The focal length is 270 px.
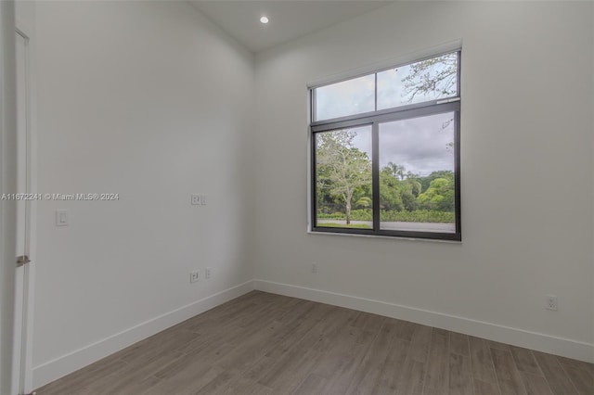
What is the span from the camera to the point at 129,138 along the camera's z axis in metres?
2.31

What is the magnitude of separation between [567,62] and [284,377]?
127 inches

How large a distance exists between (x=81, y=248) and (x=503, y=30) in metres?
3.86

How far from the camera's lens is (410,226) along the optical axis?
9.36ft

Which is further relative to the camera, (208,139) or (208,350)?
(208,139)

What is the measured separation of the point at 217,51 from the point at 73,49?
1562 millimetres

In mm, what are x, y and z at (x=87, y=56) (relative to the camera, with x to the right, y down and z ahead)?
(-1580, -1068, 2049)

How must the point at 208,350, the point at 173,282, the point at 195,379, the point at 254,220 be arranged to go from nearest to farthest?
the point at 195,379 < the point at 208,350 < the point at 173,282 < the point at 254,220

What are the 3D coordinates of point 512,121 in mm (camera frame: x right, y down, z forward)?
(1843, -654, 2318)

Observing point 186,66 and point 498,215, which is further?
point 186,66

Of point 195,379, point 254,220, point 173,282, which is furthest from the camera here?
point 254,220

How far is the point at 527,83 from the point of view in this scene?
227 centimetres

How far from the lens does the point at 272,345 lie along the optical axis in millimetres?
2289

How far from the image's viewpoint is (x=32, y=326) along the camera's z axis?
1.65 meters

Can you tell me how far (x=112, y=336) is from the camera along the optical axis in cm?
217

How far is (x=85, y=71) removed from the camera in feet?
6.68

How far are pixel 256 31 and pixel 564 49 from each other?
2.99 metres

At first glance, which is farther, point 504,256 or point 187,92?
point 187,92

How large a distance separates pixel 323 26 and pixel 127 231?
306cm

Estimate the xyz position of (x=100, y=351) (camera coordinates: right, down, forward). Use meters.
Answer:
(-1.51, 1.19, 2.08)

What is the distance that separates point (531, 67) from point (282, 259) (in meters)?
3.13

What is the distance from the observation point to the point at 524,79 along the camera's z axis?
7.48 feet

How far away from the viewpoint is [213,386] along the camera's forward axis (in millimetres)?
1790
